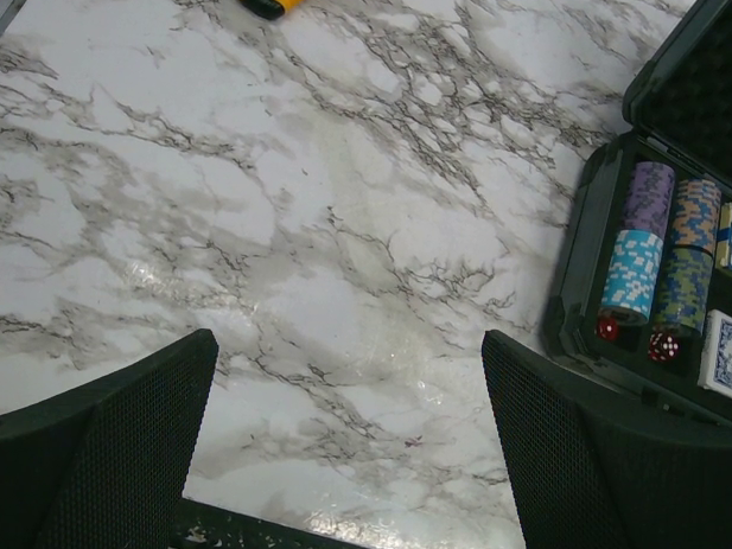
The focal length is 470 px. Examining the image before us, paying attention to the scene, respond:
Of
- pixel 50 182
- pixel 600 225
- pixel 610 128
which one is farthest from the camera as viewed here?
pixel 610 128

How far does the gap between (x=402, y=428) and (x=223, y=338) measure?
0.144 meters

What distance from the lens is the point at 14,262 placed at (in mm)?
288

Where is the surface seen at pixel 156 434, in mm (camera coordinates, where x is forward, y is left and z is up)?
(107, 49, -37)

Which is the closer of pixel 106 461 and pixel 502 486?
pixel 106 461

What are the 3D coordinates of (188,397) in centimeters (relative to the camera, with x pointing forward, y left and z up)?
(12.6, 4.9, -3.4)

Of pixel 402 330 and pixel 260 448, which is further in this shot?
pixel 402 330

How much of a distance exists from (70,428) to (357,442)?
0.270 metres

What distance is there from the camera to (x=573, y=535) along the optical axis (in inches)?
3.28

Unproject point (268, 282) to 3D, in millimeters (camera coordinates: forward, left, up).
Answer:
(332, 69, -6)

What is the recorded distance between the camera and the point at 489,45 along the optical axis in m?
0.442

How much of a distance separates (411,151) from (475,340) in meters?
0.165

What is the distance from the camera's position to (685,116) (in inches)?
16.28

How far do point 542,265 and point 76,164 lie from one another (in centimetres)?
36.8

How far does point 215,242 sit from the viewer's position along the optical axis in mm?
327

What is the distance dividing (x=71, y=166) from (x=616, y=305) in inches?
15.63

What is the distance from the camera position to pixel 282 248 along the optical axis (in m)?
0.341

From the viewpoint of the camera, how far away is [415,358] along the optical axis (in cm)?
35.3

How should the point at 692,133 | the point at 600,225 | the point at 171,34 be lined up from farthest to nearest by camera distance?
the point at 692,133 → the point at 600,225 → the point at 171,34

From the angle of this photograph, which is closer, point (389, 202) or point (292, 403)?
point (292, 403)

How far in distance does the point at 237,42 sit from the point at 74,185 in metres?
0.165

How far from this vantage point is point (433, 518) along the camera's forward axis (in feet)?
1.086

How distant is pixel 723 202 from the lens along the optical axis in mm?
419
